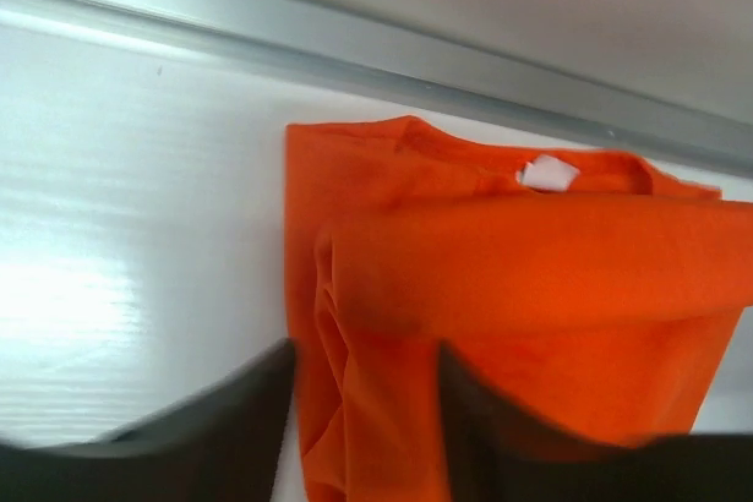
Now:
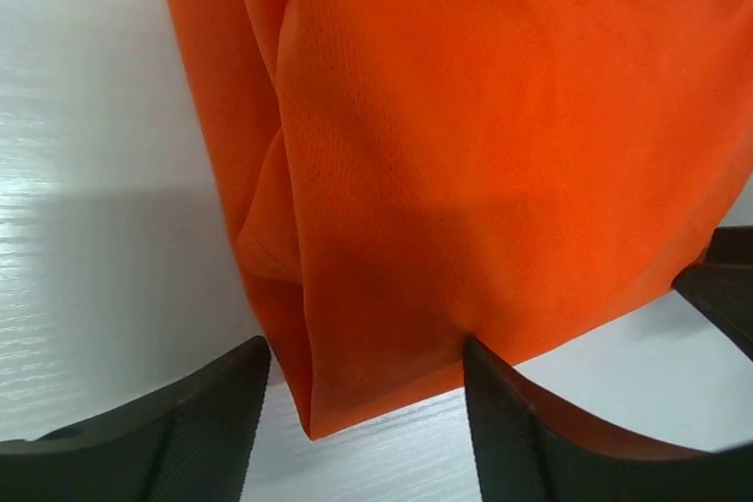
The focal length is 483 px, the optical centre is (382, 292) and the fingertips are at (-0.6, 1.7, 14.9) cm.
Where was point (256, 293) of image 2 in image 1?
[313, 492]
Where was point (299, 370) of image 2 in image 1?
out of view
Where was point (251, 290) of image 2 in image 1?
[309, 490]
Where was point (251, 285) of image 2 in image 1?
[310, 486]
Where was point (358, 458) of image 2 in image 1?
out of view
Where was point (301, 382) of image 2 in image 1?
out of view
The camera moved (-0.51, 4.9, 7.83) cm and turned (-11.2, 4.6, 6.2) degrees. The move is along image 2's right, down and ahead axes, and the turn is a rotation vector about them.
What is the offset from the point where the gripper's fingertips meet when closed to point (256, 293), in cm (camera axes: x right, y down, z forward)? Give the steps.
In image 1: (313, 492)
Lens distortion: small
Without the rotation = (313, 492) rotated by (11.2, -4.6, -6.2) degrees = (294, 398)
Shift in y = 398 - 293 = 105 px
Pixels from centre = 398 - 292 = 106 px
Depth = (focal length * move down - pixels from centre * move ahead) / shift = (483 * 4.9 - 106 * 7.83) / 105 = (2366.7 - 829.98) / 105 = 1536.72 / 105 = 14.6 cm
Right of the camera = (x - centre x) * depth / focal length = (256 - 382) * 14.6 / 483 = -3.8 cm
Down from the camera = (y - centre y) * depth / focal length = (293 - 292) * 14.6 / 483 = 0.0 cm
From the fingertips = (right, down, depth) - fingertips = (-3.8, 0.0, 14.6) - (-0.6, 1.7, 14.9) = (-3.2, -1.7, -0.3) cm
Would closing now pinch that exact spot? maybe
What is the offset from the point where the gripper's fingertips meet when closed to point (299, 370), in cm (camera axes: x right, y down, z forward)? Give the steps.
In image 1: out of view, so can't triangulate
Estimated depth: about 14.6 cm
Right of the camera = (x - centre x) * depth / focal length = (299 - 382) * 14.6 / 483 = -2.5 cm
Down from the camera = (y - centre y) * depth / focal length = (370 - 292) * 14.6 / 483 = 2.4 cm
From the fingertips = (right, down, depth) - fingertips = (-2.5, 2.4, 14.6) - (-0.6, 1.7, 14.9) = (-1.9, 0.7, -0.3) cm
Would closing now pinch that exact spot? yes
